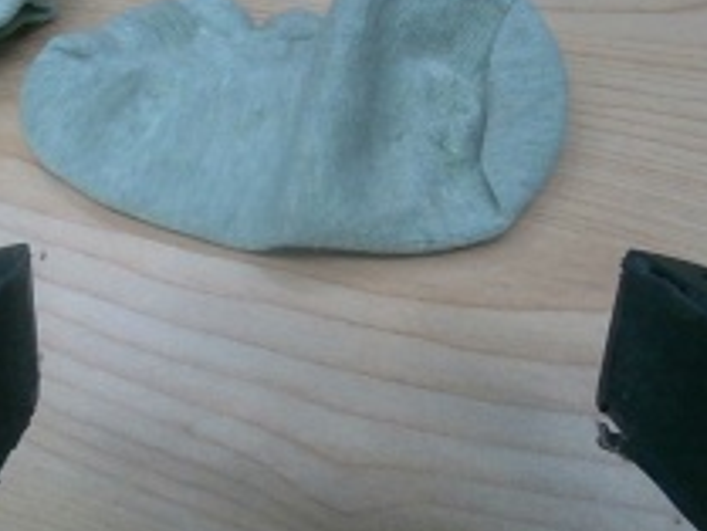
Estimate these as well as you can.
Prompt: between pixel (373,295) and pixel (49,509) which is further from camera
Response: pixel (373,295)

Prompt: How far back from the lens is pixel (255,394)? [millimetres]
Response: 145 mm

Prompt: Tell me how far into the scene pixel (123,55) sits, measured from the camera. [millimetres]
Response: 188 mm

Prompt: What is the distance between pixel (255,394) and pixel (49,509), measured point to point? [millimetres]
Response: 44 mm

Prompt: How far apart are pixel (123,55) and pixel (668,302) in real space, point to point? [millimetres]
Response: 150 mm

